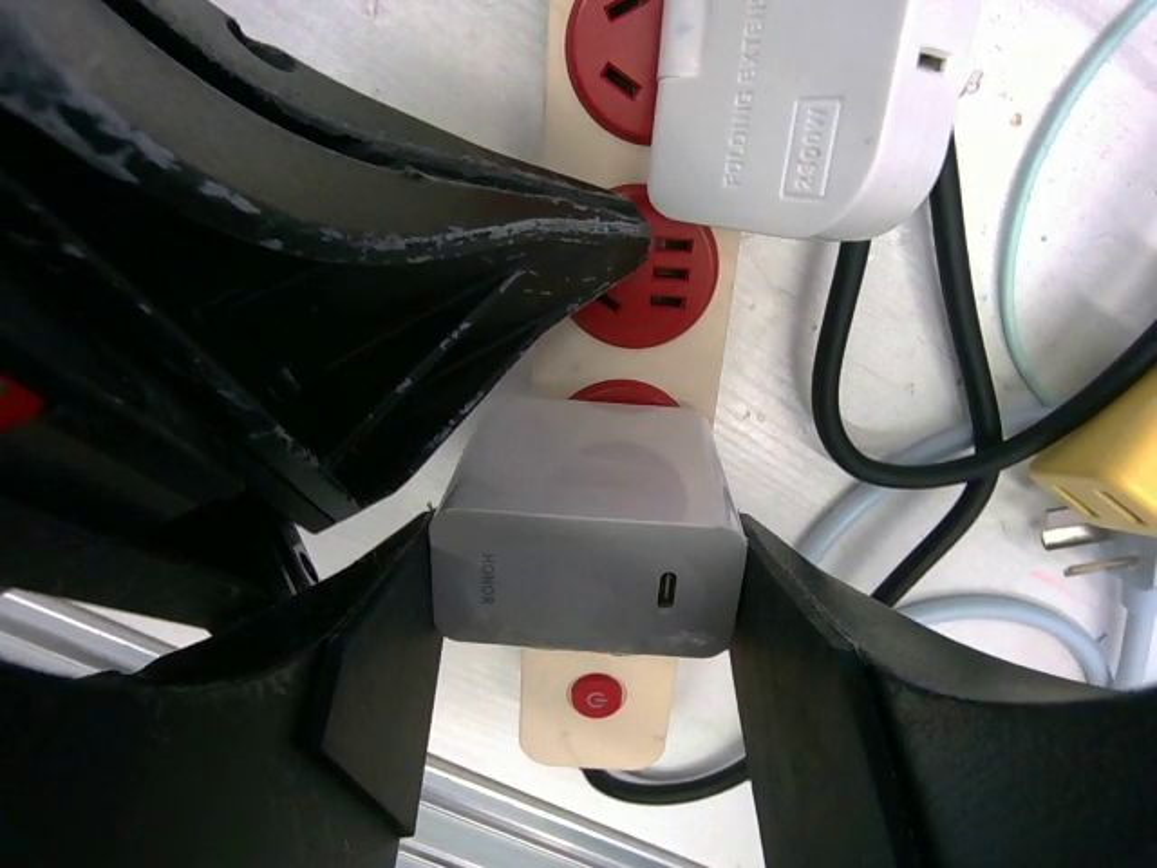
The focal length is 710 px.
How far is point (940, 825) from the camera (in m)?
0.062
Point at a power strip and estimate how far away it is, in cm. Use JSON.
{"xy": [644, 344], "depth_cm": 16.4}
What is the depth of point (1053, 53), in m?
0.167
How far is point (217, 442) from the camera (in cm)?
8.3
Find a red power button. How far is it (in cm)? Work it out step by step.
Location: (597, 695)
Opposite edges: (570, 696), (622, 696)
Span in pixels = 622 − 570 = 52 px
True span ≈ 1.5 cm
Depth = focal length × true span ÷ span in pixels = 710 × 1.5 ÷ 52 = 20.5 cm
